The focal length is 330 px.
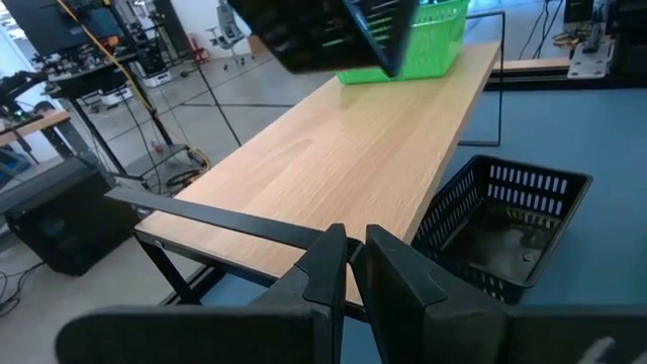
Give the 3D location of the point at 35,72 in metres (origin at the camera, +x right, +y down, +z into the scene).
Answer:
(-1.992, -0.775, 2.224)

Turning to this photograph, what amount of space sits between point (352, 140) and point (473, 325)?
0.242 meters

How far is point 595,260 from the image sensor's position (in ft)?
0.959

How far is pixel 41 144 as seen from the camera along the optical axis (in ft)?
7.404

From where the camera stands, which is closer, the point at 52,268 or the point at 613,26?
the point at 613,26

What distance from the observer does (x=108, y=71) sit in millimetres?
2429

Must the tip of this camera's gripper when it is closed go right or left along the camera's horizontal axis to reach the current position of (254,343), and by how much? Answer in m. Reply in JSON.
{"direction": "left", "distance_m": 0.018}

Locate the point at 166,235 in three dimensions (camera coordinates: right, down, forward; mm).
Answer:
(-109, 34, 221)

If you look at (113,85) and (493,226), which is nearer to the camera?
(493,226)

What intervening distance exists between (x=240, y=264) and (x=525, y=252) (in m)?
0.277

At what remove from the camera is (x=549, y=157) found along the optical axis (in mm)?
433

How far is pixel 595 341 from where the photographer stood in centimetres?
3.5

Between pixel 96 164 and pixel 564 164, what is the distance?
2.368 meters

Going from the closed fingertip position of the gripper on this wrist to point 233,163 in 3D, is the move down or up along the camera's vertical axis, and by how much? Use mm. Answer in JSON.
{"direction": "up", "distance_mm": 39}

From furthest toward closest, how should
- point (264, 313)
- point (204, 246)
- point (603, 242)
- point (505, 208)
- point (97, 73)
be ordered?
point (97, 73)
point (505, 208)
point (603, 242)
point (204, 246)
point (264, 313)

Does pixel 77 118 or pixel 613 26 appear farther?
pixel 77 118

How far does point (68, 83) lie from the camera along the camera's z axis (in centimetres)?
229.7

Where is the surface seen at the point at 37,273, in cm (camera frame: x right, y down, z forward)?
(-185.4, 56.7, 208.5)

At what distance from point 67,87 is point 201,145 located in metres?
1.083

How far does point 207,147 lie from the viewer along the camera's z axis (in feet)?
9.908

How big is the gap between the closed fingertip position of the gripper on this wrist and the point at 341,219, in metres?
0.086

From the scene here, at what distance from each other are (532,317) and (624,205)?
0.415 m

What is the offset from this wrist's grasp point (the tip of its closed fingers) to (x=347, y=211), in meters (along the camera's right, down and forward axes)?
(0.003, -0.003, 0.091)

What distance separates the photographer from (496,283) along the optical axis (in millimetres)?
252

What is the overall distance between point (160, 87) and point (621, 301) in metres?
5.326

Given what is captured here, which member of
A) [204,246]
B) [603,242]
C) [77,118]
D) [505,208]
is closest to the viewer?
[204,246]

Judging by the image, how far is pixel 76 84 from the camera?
2324mm
